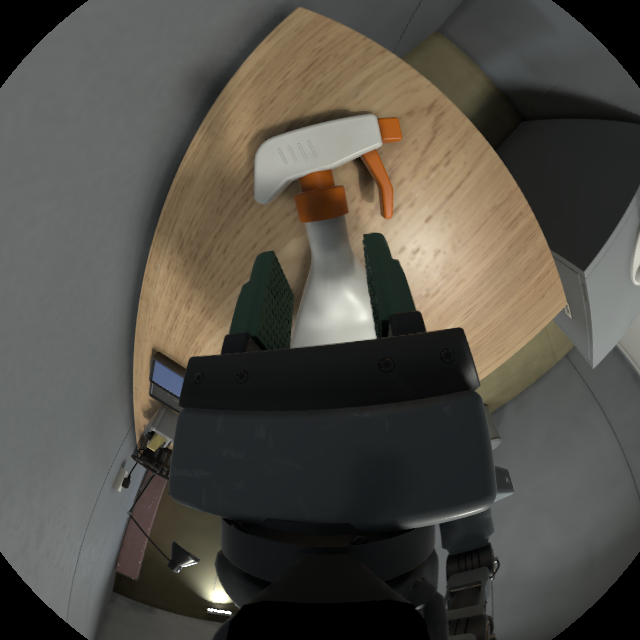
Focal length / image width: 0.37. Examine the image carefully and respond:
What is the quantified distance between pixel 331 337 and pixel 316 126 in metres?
0.142

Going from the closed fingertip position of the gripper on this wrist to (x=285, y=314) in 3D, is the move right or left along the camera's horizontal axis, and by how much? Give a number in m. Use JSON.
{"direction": "left", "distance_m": 0.020}

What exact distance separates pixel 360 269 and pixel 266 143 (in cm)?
10.2

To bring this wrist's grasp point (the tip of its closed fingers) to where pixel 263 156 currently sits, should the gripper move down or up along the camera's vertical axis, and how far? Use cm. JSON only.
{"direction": "up", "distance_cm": 6.8}

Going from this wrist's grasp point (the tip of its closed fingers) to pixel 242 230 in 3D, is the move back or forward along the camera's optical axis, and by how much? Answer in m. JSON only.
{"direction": "forward", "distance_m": 0.052}

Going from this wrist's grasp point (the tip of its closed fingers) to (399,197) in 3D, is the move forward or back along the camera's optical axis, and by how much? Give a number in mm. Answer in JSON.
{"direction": "forward", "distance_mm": 29}

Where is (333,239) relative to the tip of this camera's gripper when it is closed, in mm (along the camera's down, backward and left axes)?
(-22, -14, -6)

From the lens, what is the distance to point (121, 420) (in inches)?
14.85

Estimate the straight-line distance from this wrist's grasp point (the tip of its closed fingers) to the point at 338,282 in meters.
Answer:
0.027

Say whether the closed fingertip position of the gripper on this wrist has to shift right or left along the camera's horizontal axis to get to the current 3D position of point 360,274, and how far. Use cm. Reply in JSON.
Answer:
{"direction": "right", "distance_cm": 2.5}

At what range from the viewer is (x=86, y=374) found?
17.6 cm

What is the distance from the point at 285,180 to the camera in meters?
0.124

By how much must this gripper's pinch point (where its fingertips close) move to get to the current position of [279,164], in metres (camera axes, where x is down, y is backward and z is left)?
(-0.063, 0.011, 0.026)

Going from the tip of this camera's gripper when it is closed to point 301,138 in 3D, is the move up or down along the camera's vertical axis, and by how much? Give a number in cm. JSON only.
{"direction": "up", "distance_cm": 7.5}

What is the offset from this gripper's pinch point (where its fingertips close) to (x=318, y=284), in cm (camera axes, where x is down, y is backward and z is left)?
(0.5, -3.0, 0.3)

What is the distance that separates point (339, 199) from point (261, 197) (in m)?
0.047

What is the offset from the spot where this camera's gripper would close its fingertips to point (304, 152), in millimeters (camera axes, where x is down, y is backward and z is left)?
(-68, 15, 11)

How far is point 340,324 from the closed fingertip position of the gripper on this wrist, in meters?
0.053

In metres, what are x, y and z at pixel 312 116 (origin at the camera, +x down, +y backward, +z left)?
(-0.145, -0.126, 0.005)

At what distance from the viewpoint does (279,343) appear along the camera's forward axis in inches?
4.34
